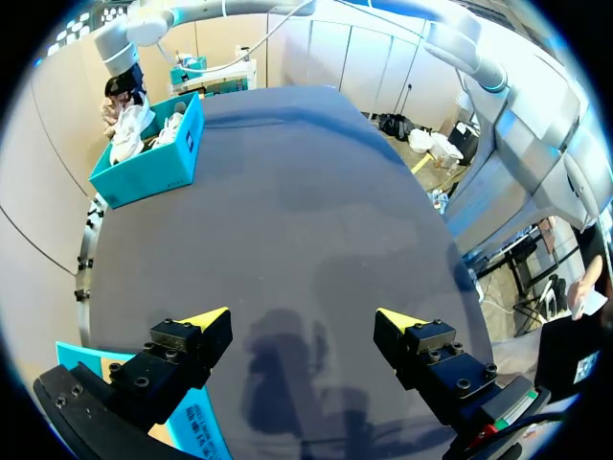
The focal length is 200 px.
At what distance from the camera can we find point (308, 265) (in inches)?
14.95

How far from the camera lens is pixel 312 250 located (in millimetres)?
397

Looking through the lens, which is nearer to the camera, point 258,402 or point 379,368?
point 258,402

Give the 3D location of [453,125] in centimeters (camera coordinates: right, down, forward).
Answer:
(206.7, -152.3, 192.4)

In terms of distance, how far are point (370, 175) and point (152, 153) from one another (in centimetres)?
55.8

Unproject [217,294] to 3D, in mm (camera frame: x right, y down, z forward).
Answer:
(-158, 109, 335)

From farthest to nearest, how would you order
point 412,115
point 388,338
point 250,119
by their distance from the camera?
point 412,115 → point 250,119 → point 388,338

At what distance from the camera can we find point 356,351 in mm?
305

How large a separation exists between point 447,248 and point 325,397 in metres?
0.443

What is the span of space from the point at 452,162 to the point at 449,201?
1.582 metres

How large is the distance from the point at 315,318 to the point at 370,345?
113 millimetres

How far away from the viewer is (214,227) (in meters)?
0.404

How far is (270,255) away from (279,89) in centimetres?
88.5

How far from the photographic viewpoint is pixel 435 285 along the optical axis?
37.6 centimetres

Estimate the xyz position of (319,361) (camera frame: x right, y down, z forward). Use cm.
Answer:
(2.5, 21.3, 29.2)

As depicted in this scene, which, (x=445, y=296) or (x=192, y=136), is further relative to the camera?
(x=192, y=136)

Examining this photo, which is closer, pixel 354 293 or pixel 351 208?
pixel 354 293

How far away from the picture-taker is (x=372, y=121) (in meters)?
2.143

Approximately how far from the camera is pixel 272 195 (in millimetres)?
459

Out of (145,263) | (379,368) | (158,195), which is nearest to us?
(379,368)

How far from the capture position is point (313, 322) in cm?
32.7

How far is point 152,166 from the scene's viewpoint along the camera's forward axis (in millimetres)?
363

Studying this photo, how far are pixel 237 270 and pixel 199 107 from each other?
59.7cm
